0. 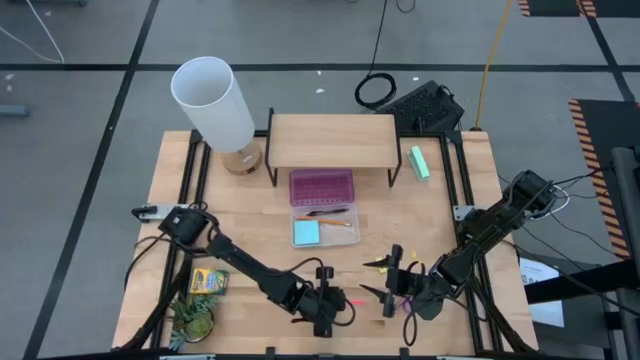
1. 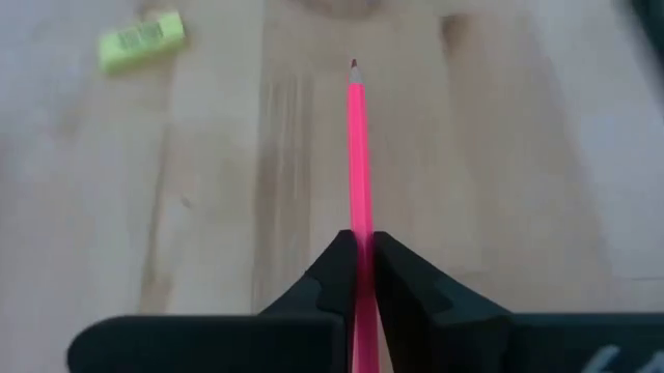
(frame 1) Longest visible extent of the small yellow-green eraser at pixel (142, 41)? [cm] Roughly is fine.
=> 5 cm
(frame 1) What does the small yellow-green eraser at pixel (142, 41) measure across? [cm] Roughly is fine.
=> 2 cm
